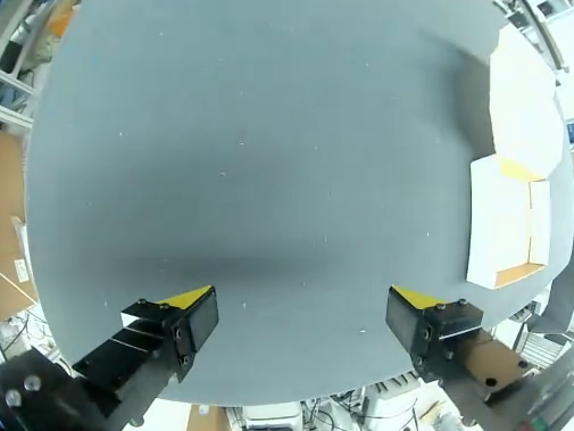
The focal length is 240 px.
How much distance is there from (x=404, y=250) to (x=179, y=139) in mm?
222

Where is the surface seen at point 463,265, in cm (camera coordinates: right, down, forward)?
(20.3, 6.0, 21.9)

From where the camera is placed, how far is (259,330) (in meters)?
0.189

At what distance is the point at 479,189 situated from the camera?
0.204m

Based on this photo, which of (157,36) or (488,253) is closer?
(157,36)

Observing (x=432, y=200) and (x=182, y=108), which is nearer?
(x=182, y=108)

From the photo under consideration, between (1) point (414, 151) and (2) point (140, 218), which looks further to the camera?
(1) point (414, 151)

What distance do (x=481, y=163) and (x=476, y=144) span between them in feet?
0.127

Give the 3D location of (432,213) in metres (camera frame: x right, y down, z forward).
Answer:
(0.145, -0.001, 0.208)

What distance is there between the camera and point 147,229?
0.566 feet

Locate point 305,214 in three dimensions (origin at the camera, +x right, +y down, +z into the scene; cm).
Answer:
(1.4, -0.1, 19.0)

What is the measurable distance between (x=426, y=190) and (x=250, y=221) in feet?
0.555

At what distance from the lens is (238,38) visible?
175 millimetres

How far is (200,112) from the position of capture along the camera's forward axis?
0.175 m

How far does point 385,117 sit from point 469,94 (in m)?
0.160

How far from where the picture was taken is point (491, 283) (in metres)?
0.178

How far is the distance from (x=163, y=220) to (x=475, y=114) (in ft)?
1.210

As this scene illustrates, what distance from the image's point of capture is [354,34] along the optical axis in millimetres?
190

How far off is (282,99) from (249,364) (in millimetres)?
236

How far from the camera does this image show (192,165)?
0.176m

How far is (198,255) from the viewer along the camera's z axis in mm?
180
